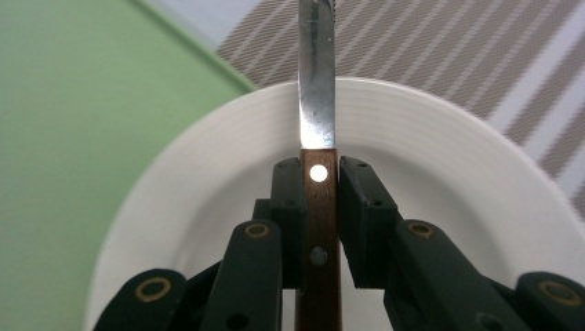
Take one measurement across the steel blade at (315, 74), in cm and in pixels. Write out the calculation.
Physical size: about 1.1 cm
Opposite edges: (298, 74), (334, 74)
Size in pixels = 334 - 298 = 36 px
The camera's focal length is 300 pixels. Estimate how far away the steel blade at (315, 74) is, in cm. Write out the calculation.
Distance = focal length * physical size / size in pixels = 300 * 1.1 / 36 = 9.2 cm
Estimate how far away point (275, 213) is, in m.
0.073
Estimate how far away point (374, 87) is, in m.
0.139
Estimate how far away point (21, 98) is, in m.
0.198
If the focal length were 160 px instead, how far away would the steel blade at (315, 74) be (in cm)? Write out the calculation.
Distance = focal length * physical size / size in pixels = 160 * 1.1 / 36 = 4.9 cm
